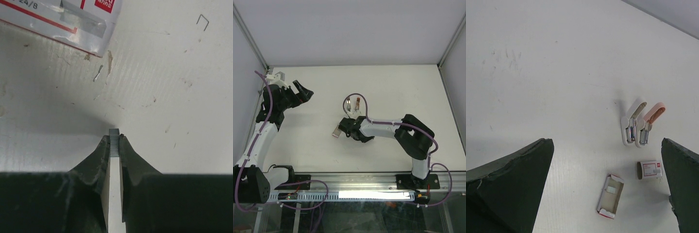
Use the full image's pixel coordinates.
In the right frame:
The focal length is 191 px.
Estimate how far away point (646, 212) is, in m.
0.422
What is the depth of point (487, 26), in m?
0.307
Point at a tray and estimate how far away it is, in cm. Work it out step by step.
Pixel: (610, 195)
Edges: (604, 216), (616, 176)
Size in pixels = √((616 - 604)² + (216 - 176)²) = 42 px
Real size ≈ 7.7 cm
Depth = focal length × real size / size in pixels = 191 × 7.7 / 42 = 35.0 cm
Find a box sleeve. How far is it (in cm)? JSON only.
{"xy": [649, 169], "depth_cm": 43.3}
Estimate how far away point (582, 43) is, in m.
0.409
